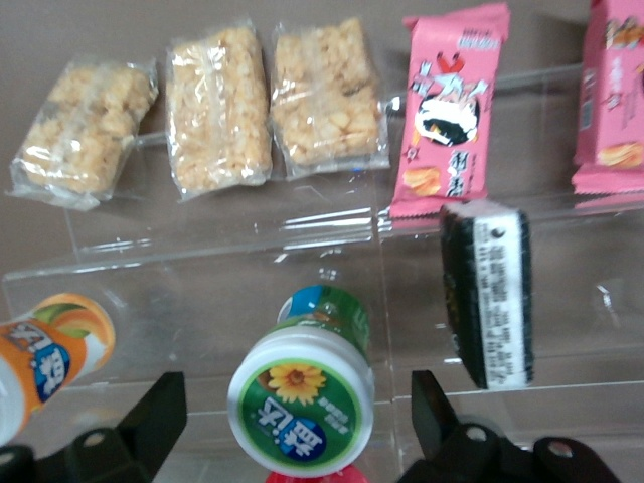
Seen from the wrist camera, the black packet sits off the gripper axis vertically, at 3.3 centimetres up.
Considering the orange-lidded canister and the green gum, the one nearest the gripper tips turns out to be the green gum.
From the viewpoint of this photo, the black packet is 15.3 centimetres away.
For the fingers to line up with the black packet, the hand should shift 7.4 centimetres to the right.
